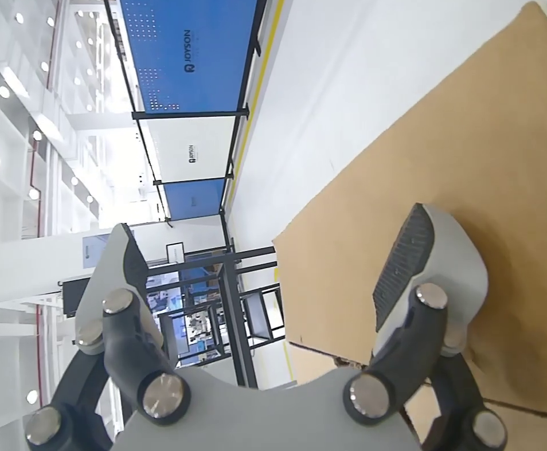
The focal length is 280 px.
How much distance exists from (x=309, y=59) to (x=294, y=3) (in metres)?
0.476

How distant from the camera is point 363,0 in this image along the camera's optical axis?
1.140 meters

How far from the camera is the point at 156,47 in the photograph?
2014mm

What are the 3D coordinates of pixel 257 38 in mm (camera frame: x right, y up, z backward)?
(-160, 1560, -2189)

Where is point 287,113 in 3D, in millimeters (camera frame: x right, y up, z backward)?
(89, 846, -2110)

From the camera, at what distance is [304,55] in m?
1.720

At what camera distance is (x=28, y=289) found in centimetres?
330.3

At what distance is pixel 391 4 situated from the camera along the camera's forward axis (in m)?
0.996

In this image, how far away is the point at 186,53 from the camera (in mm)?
2124

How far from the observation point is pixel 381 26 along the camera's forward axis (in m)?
1.074

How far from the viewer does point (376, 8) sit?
107.6cm

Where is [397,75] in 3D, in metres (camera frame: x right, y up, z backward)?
(0.499, 0.598, -1.057)

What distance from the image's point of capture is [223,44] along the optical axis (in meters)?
2.133
